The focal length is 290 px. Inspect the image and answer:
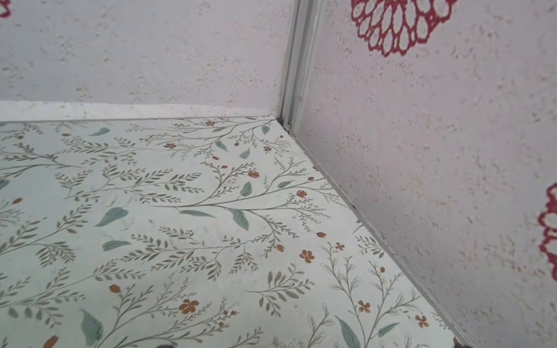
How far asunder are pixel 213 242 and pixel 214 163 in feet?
0.46

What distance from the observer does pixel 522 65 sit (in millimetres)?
247

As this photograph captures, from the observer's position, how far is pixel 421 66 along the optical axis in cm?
34.6

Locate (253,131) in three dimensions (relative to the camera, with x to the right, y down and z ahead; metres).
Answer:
(-0.039, -0.067, 0.520)

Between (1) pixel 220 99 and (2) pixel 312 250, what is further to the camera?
(1) pixel 220 99

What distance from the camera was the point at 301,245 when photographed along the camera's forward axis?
1.068 feet

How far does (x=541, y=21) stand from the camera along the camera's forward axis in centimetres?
23.4

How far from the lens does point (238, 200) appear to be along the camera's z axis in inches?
14.65

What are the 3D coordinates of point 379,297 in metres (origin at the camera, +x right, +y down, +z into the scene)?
(0.107, 0.123, 0.281)

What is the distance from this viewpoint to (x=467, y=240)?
0.30m

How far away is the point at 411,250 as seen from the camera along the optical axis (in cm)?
37.4

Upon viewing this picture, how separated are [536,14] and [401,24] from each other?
0.15 m

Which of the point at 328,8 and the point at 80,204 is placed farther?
the point at 328,8

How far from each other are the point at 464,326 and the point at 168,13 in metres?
0.58

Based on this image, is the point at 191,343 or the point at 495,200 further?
the point at 495,200

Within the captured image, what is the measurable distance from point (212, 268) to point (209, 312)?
1.76 inches

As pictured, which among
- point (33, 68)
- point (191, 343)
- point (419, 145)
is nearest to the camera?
point (191, 343)

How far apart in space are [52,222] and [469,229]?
43.8 centimetres

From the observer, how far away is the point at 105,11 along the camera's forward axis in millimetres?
448

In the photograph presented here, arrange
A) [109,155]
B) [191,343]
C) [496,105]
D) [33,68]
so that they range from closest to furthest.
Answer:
[191,343] < [496,105] < [109,155] < [33,68]

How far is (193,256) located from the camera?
296 millimetres

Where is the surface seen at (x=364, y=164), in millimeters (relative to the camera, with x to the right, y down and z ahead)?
(140, -13, 446)

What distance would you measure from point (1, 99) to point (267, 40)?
1.294 ft
